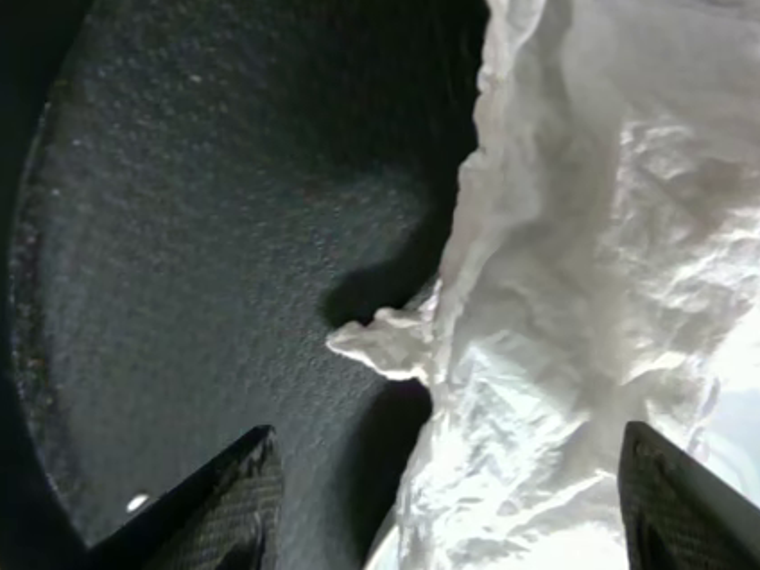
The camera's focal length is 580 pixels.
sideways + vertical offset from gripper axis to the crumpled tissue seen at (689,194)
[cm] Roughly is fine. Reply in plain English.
Aligning the claw with the crumpled tissue seen at (689,194) in the end effector's frame takes 4 cm right and 4 cm up.
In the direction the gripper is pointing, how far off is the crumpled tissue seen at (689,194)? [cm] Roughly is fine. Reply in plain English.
Along the tool axis, the crumpled tissue seen at (689,194) sits beyond the tool tip by 1 cm.
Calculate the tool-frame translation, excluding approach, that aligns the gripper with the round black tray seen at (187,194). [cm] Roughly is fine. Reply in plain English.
The in-plane displacement from the gripper axis to the round black tray seen at (187,194) amounts to 6 cm left and 3 cm up.
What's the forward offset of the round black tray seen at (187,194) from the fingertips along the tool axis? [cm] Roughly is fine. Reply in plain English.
The gripper's remaining advance to be level with the round black tray seen at (187,194) is 5 cm.
